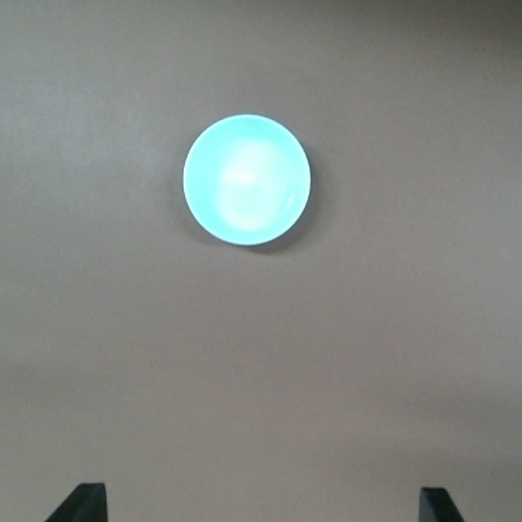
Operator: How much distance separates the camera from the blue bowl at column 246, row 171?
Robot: about 52.8 centimetres
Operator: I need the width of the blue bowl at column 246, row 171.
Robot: about 11.9 centimetres
